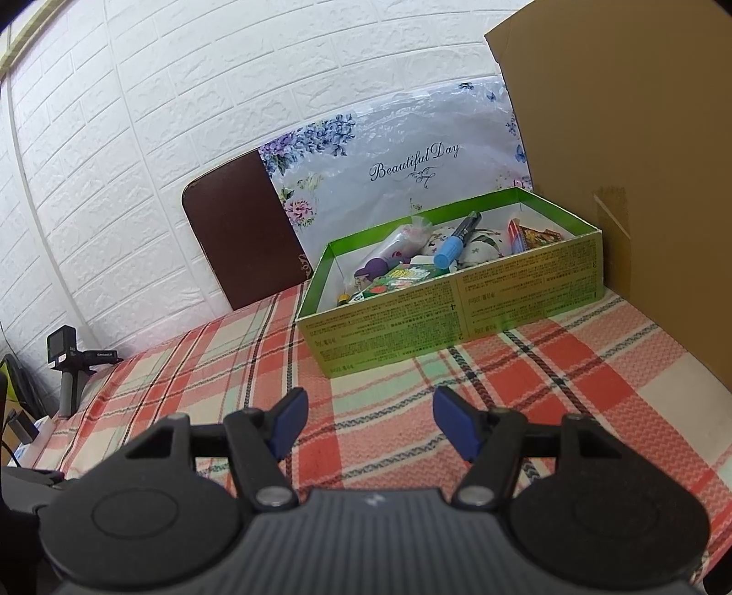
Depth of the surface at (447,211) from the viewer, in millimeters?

427mm.

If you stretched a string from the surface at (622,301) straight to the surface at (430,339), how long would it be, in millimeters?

181mm.

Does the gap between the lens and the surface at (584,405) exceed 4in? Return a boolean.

True

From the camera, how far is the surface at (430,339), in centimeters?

28.6cm.

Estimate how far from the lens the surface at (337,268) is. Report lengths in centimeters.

46.3cm.

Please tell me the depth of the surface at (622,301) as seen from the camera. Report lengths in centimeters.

24.5cm.

